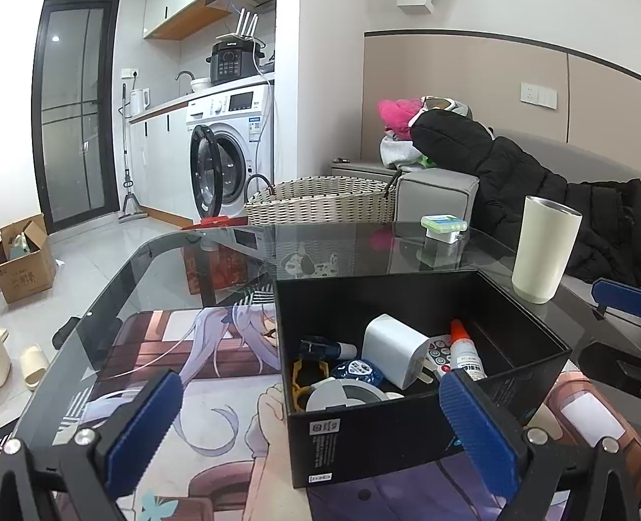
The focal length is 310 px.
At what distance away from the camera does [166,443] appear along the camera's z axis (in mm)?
155

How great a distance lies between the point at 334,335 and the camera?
236 mm

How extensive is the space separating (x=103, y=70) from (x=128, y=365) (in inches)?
111.25

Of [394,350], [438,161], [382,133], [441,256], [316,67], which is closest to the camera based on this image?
[394,350]

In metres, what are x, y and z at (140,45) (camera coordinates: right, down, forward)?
(-1.570, -1.959, 1.881)

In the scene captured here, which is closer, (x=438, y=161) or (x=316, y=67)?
(x=438, y=161)

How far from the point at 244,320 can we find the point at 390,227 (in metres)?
0.396

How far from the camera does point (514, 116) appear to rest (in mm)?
1050

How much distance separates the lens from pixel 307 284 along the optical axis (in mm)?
216

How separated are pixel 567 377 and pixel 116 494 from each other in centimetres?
33.4

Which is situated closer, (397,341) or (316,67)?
(397,341)

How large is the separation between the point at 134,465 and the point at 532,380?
195 mm

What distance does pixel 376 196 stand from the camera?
0.953 meters

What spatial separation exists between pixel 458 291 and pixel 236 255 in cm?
33.6

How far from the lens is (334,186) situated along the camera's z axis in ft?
3.979

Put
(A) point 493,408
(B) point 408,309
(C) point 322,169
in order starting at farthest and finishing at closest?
1. (C) point 322,169
2. (B) point 408,309
3. (A) point 493,408

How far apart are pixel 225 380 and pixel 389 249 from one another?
349 millimetres

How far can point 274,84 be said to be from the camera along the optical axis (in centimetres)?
114.7

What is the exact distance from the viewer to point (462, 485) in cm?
13.3

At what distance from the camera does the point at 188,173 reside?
1.775 meters

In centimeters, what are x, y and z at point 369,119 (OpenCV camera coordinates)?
(26.2, -75.0, 149.4)

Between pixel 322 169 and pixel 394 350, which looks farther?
pixel 322 169

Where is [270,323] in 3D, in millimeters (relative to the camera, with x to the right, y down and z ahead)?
(-48, 61, 290)
